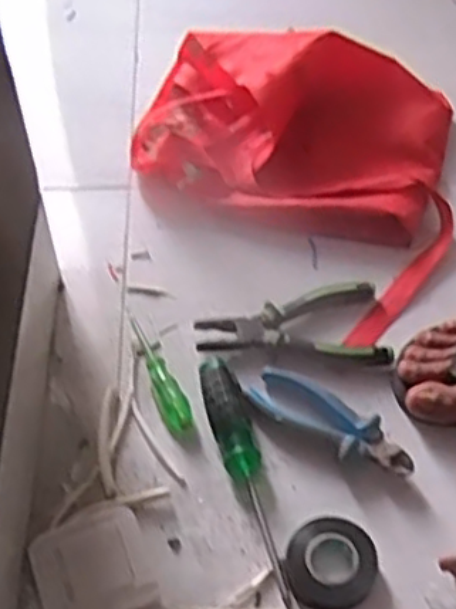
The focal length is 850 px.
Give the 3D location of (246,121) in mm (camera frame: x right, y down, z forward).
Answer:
(21, -199, 930)

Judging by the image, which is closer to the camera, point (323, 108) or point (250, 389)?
point (250, 389)

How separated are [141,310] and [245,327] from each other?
100mm

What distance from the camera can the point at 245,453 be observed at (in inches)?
26.15

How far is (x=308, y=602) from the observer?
604 millimetres

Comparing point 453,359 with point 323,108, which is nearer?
point 453,359

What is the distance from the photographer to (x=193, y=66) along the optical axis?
100.3 centimetres

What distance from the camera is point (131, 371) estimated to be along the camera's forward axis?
2.428 feet

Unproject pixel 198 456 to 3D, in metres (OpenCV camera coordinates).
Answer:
(-0.024, 0.127, 0.711)

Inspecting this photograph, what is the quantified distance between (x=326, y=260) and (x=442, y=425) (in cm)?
22.3

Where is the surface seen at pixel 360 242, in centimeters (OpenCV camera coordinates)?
(13.4, -6.3, 85.3)

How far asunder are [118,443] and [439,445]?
265 mm

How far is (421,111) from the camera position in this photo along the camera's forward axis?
93.9cm

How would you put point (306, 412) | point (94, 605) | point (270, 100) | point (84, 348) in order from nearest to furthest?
point (94, 605), point (306, 412), point (84, 348), point (270, 100)

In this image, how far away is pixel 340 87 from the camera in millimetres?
922

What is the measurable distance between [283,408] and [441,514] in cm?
15.5

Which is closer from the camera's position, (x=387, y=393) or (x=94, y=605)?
(x=94, y=605)

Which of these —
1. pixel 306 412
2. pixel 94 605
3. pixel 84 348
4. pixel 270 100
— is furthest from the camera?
pixel 270 100

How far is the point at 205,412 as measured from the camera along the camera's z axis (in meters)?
0.710

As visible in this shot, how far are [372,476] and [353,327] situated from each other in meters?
0.162

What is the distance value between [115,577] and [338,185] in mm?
466

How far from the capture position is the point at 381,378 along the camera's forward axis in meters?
0.723

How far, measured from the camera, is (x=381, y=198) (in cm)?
86.8
